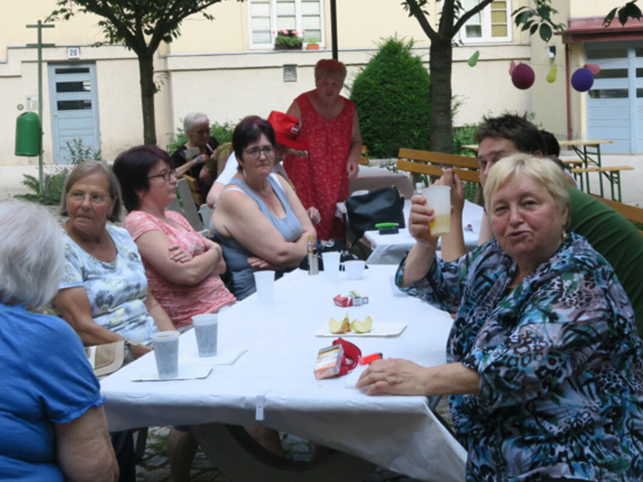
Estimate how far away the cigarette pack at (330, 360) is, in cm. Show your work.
Edge pixels: (329, 346), (329, 378)
Real size ≈ 9.1 cm
Apparent size = 378 - 346 = 32 px
Focal length ≈ 940 px
Depth = focal length × real size / apparent size = 940 × 9.1 / 32 = 267.3 cm
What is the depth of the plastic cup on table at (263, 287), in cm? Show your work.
Edge pixels: (264, 269), (264, 304)
Real size ≈ 13.4 cm
Apparent size = 304 - 269 = 35 px
Depth = focal length × real size / apparent size = 940 × 13.4 / 35 = 359.9 cm
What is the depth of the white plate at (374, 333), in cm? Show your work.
Edge pixels: (316, 331), (404, 329)
Real size ≈ 29.3 cm
Apparent size = √((404 - 316)² + (331 - 329)²) = 88 px
Depth = focal length × real size / apparent size = 940 × 29.3 / 88 = 313.0 cm
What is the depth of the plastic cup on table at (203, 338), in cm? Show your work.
Edge pixels: (205, 313), (205, 357)
Real size ≈ 13.6 cm
Apparent size = 357 - 313 = 44 px
Depth = focal length × real size / apparent size = 940 × 13.6 / 44 = 290.5 cm
